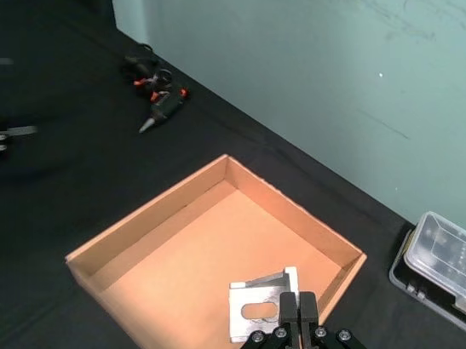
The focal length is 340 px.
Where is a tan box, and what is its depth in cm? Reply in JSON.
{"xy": [159, 270], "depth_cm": 33.2}
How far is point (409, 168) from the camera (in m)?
0.71
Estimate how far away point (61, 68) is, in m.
0.51
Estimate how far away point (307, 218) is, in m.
0.38
